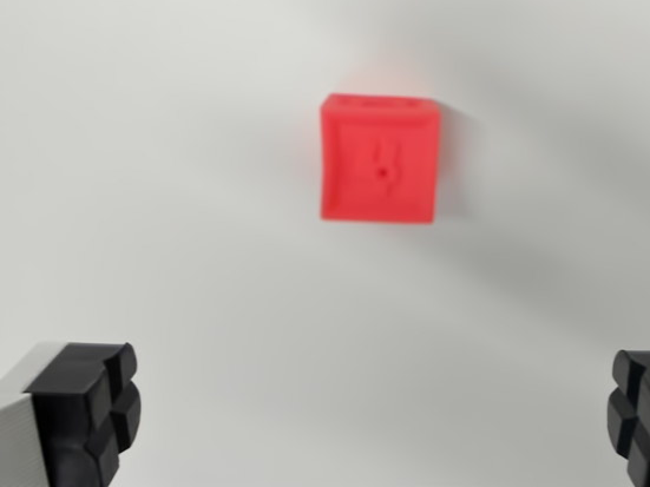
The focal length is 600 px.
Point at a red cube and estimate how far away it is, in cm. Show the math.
Location: (381, 139)
Endpoints: (376, 221), (381, 97)
Size in pixels = √((381 − 376)² + (221 − 97)²) = 124 px
Real size ≈ 6.0 cm
Distance from the camera = focal length × real size / size in pixels = 600 × 6.0 / 124 = 29.0 cm
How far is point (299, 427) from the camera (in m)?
0.370
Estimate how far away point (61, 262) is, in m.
0.337
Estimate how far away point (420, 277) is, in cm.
33.9
